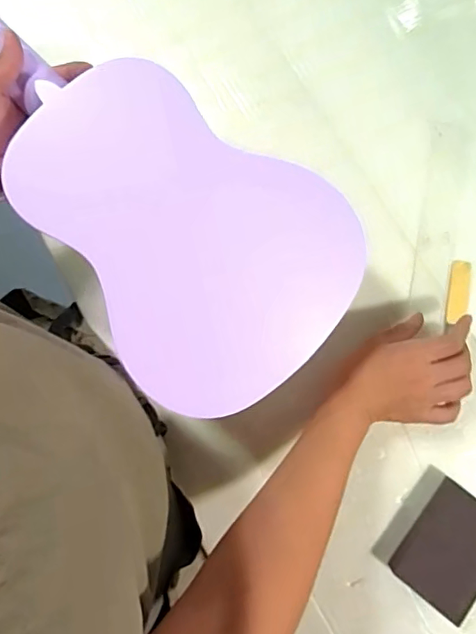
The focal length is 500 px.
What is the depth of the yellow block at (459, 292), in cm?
50.3
